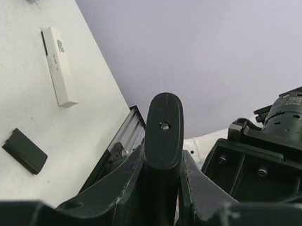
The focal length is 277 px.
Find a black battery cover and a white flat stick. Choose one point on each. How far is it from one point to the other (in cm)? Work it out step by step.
Black battery cover: pixel (24, 150), depth ~ 37.9 cm
White flat stick: pixel (59, 66), depth ~ 50.0 cm
Offset in the image plane ~ 14.0 cm
Depth offset = 50.0 - 37.9 = 12.1 cm
Distance = sqrt(offset in the image plane**2 + depth offset**2) = sqrt(14.0**2 + 12.1**2) = 18.5 cm
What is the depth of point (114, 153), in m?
0.62
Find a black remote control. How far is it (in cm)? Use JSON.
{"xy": [162, 132], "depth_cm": 10.1}
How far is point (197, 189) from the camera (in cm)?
8.8
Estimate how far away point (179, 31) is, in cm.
74.1
